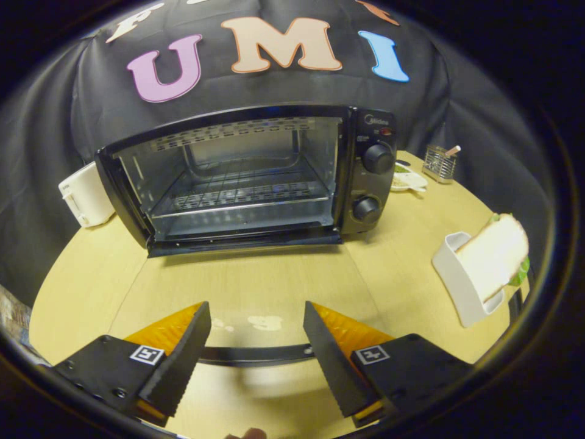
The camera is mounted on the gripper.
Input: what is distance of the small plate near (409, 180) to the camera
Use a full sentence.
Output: The camera is separated from the small plate near (409, 180) by 44.5 centimeters.
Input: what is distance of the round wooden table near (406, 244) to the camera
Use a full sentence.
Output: The camera is separated from the round wooden table near (406, 244) by 27.1 centimeters.
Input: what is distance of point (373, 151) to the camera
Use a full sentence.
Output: The camera is separated from point (373, 151) by 18.4 centimeters.
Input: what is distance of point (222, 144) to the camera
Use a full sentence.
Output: The camera is separated from point (222, 144) by 38.9 centimeters.
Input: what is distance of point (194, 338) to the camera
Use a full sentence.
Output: The camera is separated from point (194, 338) by 8.6 centimeters.
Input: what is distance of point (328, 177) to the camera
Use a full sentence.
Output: The camera is separated from point (328, 177) by 23.8 centimeters.
